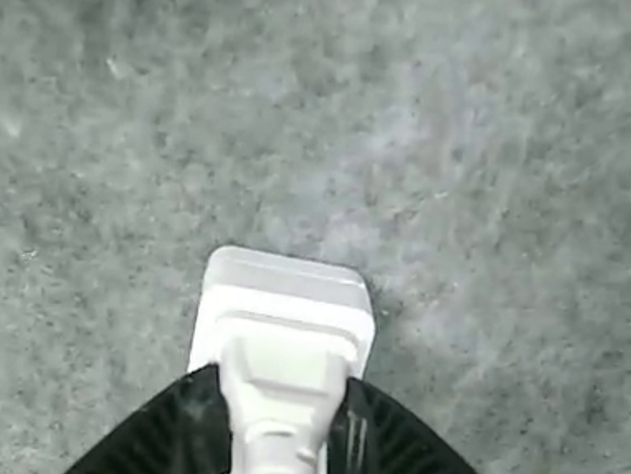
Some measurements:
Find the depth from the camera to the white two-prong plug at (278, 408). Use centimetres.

11.8 cm

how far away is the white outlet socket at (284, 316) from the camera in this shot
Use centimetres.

12.9 cm

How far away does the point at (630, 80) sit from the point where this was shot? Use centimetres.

13.0 cm

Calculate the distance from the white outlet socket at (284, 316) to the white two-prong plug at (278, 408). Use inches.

0.7 in

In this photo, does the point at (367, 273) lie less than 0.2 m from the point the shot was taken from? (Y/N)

Y

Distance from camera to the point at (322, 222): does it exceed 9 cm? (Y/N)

Y

